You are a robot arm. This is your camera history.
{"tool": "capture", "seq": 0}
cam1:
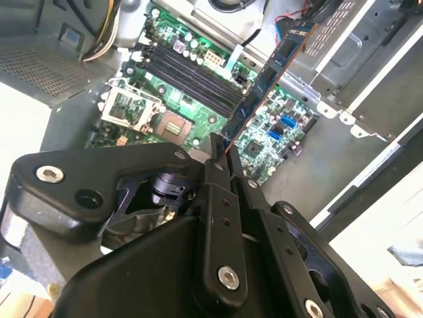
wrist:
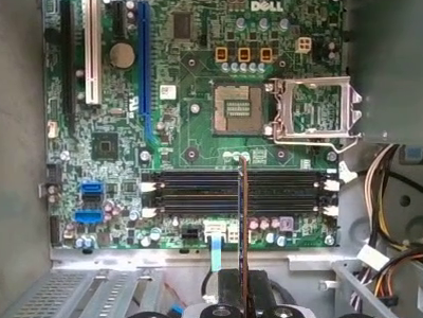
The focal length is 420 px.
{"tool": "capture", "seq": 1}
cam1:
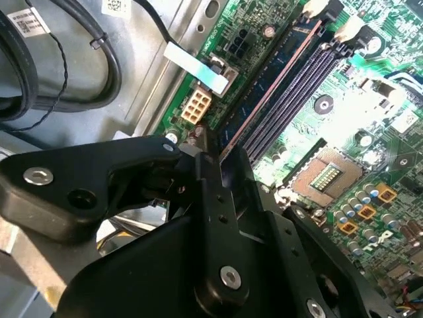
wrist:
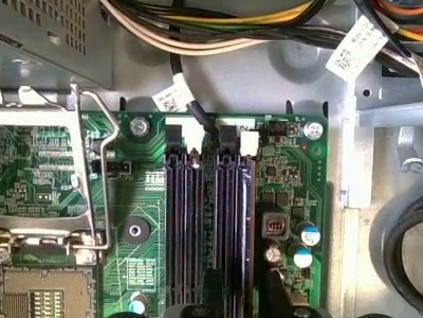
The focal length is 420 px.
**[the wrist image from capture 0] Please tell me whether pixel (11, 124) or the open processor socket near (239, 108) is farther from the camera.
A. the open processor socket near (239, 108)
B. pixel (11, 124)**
A.

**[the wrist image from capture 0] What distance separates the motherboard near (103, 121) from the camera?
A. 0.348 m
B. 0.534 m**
A.

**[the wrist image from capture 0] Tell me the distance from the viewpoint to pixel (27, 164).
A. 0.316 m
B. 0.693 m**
A.

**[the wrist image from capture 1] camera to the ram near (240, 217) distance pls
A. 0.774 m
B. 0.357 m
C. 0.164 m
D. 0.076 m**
C.

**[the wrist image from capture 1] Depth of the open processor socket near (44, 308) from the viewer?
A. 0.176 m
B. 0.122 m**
A.

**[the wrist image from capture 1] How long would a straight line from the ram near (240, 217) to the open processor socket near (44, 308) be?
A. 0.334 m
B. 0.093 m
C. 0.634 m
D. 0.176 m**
B.

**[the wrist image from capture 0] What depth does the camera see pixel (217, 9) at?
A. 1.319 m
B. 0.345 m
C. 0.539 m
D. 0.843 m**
B.

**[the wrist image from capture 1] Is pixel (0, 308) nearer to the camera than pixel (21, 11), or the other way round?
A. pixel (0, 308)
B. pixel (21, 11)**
B.

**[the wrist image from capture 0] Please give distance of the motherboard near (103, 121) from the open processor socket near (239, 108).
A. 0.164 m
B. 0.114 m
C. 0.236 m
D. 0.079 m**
B.

